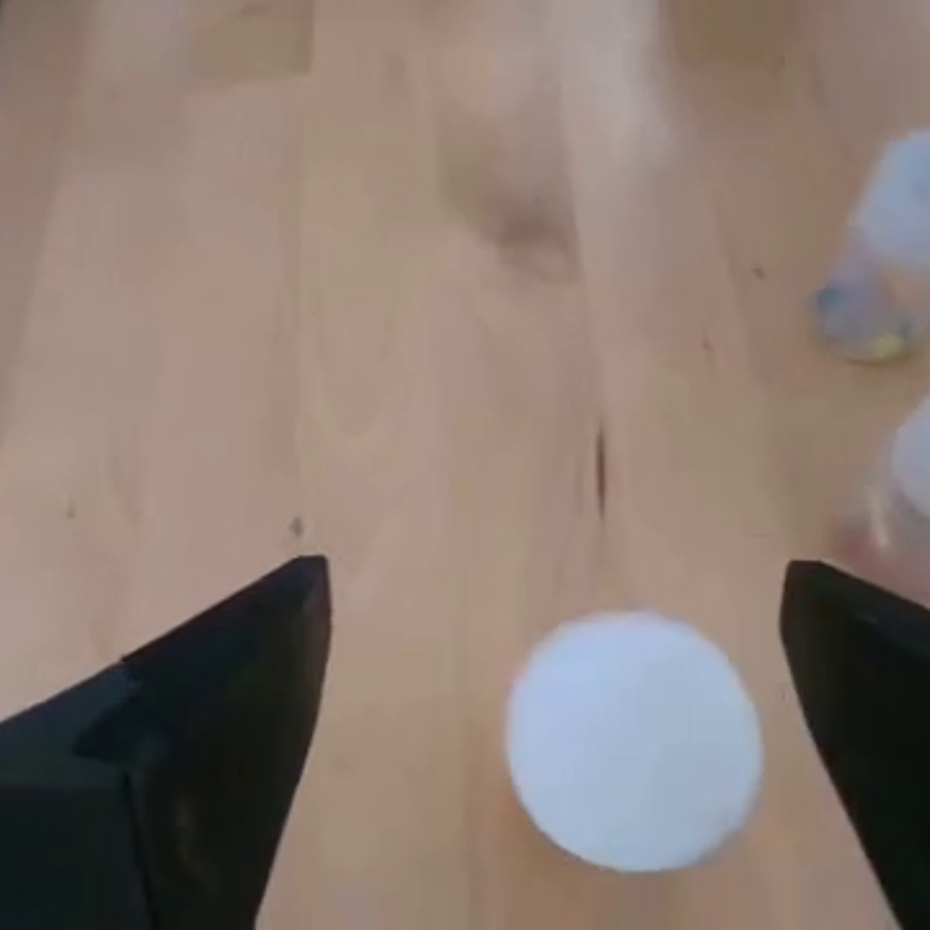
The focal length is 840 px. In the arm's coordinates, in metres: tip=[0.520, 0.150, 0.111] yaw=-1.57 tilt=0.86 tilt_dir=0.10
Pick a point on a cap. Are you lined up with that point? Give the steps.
Cap: at (634, 737)
Spot straight below the gripper: (563, 690)
Gap right in the image ≈ 0.011 m
Gap up in the image ≈ -0.008 m
Image right, in the arm's axes = (cos(yaw), sin(yaw)) = (cos(-1.57), sin(-1.57)) = (0.001, -1.000)
Image up, in the arm's axes = (-sin(yaw), cos(yaw)) = (1.000, 0.001)
Move = gap right · image right + gap up · image up = 0.011 · (0.001, -1.000) + (-0.008) · (1.000, 0.001) = (-0.008, -0.011) m
Target = tip + move = (0.520, 0.150) + (-0.008, -0.011) = (0.512, 0.139) m
Length of the move = √((-0.008)² + (-0.011)²) = 0.014 m
Lined up (within 0.02 m)? 0.014 < 0.02, so yes
